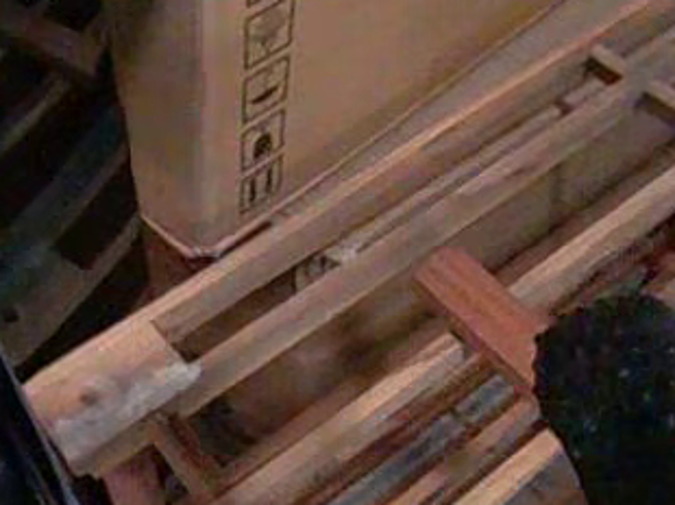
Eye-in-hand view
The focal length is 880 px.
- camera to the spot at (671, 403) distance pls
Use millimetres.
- 83 millimetres
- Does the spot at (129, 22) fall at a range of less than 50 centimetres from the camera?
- yes
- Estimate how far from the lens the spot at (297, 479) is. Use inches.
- 10.6 inches
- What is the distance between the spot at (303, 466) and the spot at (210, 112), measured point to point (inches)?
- 4.8 inches
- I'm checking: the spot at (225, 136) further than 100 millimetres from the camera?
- yes
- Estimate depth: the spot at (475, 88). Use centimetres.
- 42.9 centimetres
